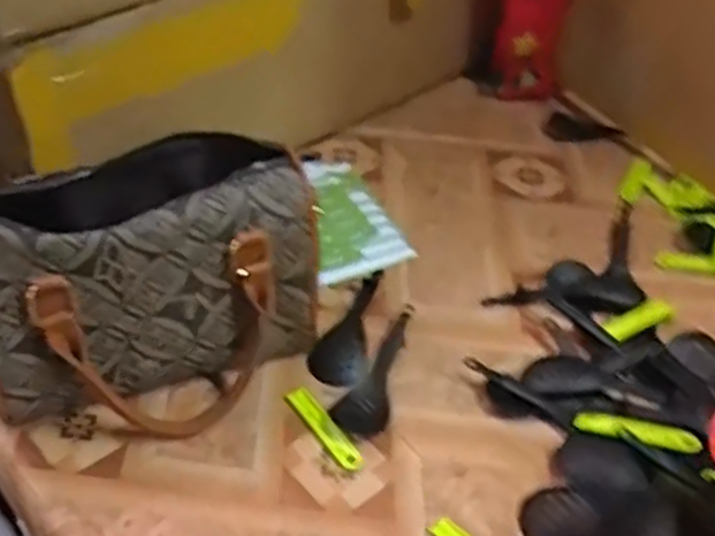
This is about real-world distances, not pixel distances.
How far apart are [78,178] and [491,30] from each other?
55.6 cm

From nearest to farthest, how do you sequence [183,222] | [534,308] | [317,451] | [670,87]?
[183,222]
[317,451]
[534,308]
[670,87]

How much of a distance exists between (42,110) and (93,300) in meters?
0.20

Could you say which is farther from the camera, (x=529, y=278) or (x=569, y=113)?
(x=569, y=113)

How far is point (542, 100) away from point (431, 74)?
0.413ft

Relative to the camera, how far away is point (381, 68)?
0.86 m

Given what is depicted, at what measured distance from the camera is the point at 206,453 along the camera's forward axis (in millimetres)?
560

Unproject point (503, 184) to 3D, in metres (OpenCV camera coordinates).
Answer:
(0.138, -0.079, 0.813)

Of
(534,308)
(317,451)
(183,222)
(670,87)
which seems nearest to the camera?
(183,222)

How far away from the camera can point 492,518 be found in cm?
54.0

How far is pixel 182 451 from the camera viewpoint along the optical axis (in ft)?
1.83

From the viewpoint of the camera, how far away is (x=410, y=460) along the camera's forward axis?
56.8cm

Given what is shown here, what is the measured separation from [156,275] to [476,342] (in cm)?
25.4

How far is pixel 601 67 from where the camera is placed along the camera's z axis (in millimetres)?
920

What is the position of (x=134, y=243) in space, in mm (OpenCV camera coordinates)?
(-135, -15, 507)

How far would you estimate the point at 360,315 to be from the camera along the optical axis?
26.24 inches

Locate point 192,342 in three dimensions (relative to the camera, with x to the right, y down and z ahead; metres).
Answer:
(-0.111, 0.050, 0.569)

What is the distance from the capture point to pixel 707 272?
2.382ft

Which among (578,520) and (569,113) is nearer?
(578,520)

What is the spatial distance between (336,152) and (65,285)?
393mm

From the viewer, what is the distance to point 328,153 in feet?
2.75

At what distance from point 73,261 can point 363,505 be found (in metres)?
0.24

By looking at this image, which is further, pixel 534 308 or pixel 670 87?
pixel 670 87
